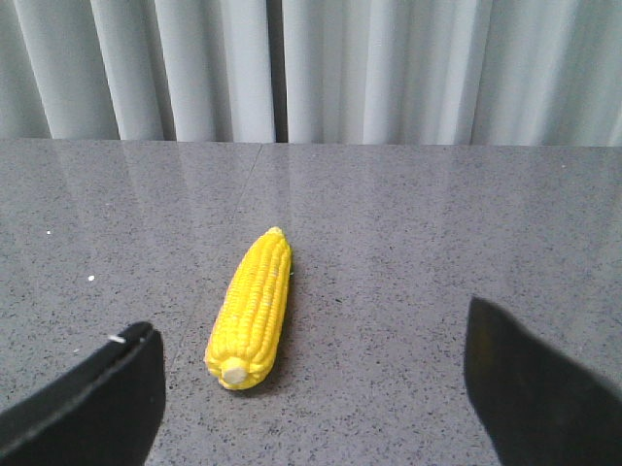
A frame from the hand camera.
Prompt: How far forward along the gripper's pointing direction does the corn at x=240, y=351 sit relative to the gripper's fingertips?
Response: About 16.6 cm

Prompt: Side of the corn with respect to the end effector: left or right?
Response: Left

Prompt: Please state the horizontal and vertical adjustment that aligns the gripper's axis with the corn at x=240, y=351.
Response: 4.8 cm left, 11.9 cm down

